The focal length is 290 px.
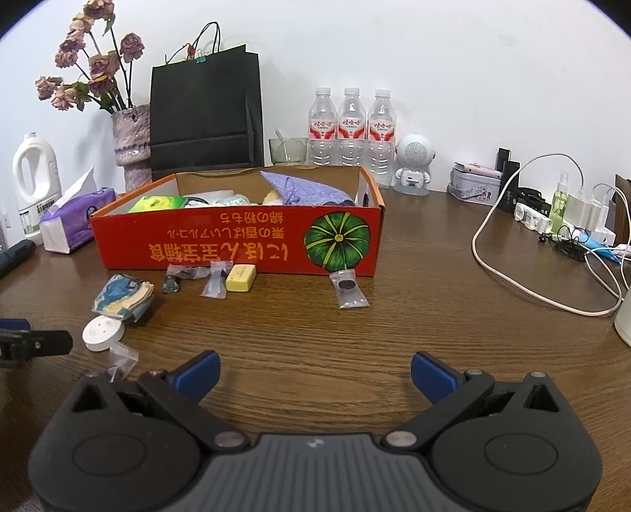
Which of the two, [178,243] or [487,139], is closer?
[178,243]

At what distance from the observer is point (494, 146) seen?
1.834 feet

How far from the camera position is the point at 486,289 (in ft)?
0.879

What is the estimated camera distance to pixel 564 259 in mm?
341

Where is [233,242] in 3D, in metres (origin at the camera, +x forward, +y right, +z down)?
(0.270, -0.080, -0.039)

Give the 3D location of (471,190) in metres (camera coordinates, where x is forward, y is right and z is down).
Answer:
(0.556, 0.338, -0.205)

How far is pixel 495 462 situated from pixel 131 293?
0.887 feet

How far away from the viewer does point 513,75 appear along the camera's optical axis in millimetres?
447

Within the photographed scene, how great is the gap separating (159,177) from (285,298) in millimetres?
542

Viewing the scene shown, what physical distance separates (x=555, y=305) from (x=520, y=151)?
0.534 meters

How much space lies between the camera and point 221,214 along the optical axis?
10.01 inches

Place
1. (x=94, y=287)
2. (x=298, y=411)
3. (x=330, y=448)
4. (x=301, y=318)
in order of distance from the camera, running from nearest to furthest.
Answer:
(x=330, y=448) → (x=298, y=411) → (x=301, y=318) → (x=94, y=287)

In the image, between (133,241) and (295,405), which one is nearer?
(295,405)

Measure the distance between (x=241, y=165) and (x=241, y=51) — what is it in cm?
25.4

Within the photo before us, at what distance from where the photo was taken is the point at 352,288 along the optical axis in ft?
0.832

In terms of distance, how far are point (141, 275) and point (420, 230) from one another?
0.373 m

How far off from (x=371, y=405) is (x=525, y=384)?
103mm

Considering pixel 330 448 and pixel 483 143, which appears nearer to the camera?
pixel 330 448

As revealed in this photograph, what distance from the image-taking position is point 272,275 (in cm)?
28.7

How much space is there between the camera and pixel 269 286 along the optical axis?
27.0 cm

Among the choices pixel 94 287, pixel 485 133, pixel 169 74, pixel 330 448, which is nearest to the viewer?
pixel 330 448

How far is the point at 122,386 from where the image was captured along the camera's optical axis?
75mm

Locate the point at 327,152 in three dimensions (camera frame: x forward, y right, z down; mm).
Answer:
(593, 23, -285)
